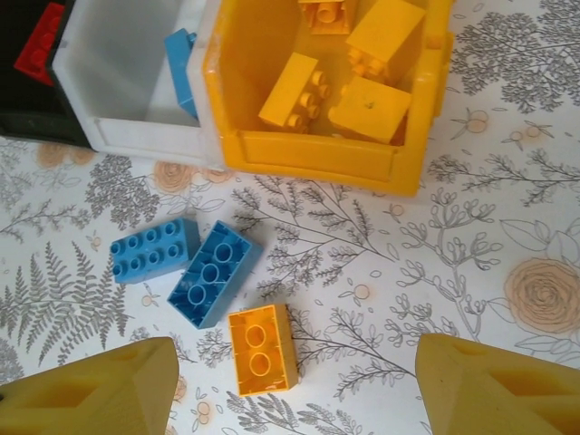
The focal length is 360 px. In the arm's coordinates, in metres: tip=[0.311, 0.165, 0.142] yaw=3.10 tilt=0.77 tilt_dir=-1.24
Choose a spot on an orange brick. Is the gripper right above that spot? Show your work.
Orange brick: pixel (261, 349)
Spot straight below the gripper: (366, 330)
Offset right in the image ~ -0.060 m
Offset up in the image ~ -0.009 m
Image right, in the arm's axes = (cos(yaw), sin(yaw)) = (cos(3.10), sin(3.10)) = (-0.999, 0.042)
Image up, in the arm's axes = (-sin(yaw), cos(yaw)) = (-0.042, -0.999)
Move = offset right * image right + offset up * image up = -0.060 * (-0.999, 0.042) + (-0.009) * (-0.042, -0.999) = (0.060, 0.006) m
Target = tip + move = (0.311, 0.165) + (0.060, 0.006) = (0.371, 0.171) m
Distance to move = sqrt(0.060**2 + 0.006**2) = 0.060 m
Lined up (within 0.02 m)? 0.060 >= 0.02, so no
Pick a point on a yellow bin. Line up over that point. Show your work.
Yellow bin: pixel (316, 154)
Spot straight below the gripper: (366, 330)
Offset right in the image ~ -0.015 m
Offset up in the image ~ 0.097 m
Image right, in the arm's axes = (cos(yaw), sin(yaw)) = (cos(3.10), sin(3.10)) = (-0.999, 0.042)
Image up, in the arm's axes = (-sin(yaw), cos(yaw)) = (-0.042, -0.999)
Move = offset right * image right + offset up * image up = -0.015 * (-0.999, 0.042) + 0.097 * (-0.042, -0.999) = (0.011, -0.098) m
Target = tip + move = (0.311, 0.165) + (0.011, -0.098) = (0.322, 0.067) m
Distance to move = sqrt(0.011**2 + (-0.098)**2) = 0.099 m
Lined up already (within 0.02 m)? 0.099 >= 0.02, so no
